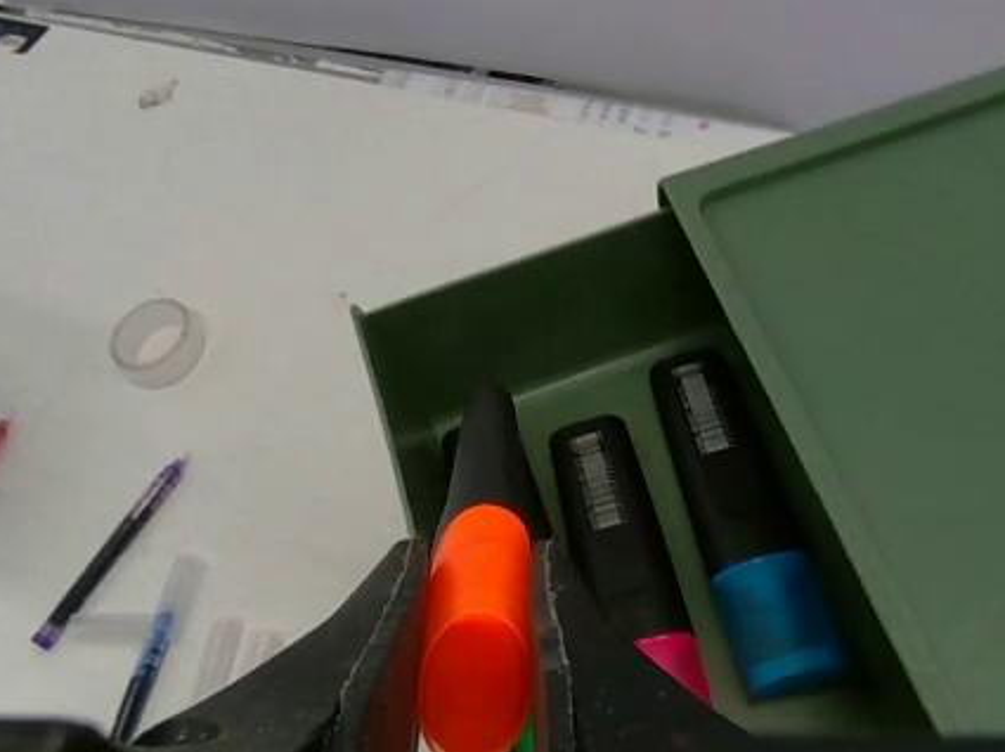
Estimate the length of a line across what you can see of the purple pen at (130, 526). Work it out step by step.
True size ~ 11.8 cm
Endpoints: (39, 646), (184, 457)
Size in pixels = sqrt((184 - 39)**2 + (646 - 457)**2) = 238 px
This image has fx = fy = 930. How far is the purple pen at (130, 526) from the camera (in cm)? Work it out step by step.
Depth = focal length * true size / size in pixels = 930 * 11.8 / 238 = 46.1 cm
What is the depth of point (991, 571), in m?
0.179
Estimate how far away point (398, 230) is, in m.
0.558
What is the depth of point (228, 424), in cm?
51.0
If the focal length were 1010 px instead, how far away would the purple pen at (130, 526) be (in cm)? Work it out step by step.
Depth = focal length * true size / size in pixels = 1010 * 11.8 / 238 = 50.1 cm
